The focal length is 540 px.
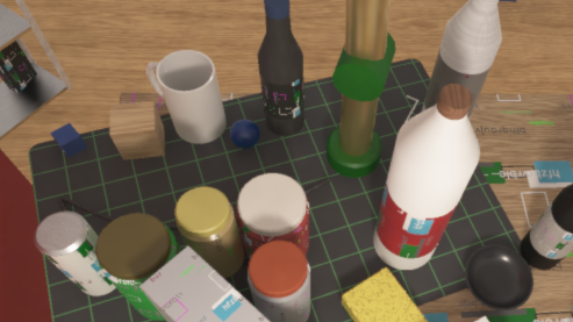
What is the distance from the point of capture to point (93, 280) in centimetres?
67.5

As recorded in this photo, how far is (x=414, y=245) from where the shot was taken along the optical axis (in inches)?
25.56

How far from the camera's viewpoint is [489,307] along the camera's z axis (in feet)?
2.16

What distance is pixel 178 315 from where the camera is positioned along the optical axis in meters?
0.52

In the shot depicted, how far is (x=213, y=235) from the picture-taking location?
0.62 meters

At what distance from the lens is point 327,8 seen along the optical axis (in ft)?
7.67

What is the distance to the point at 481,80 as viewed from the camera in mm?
727

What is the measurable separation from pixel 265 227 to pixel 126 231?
14.5 centimetres

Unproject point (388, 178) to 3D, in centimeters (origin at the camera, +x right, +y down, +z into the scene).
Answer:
(11.6, 1.9, 60.1)

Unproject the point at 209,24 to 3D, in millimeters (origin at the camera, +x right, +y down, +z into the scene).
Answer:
(-289, -533, 2291)

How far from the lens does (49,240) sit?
614 millimetres

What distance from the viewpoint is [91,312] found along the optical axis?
2.318 ft

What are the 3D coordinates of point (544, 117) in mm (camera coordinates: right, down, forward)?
(428, -74, 853)
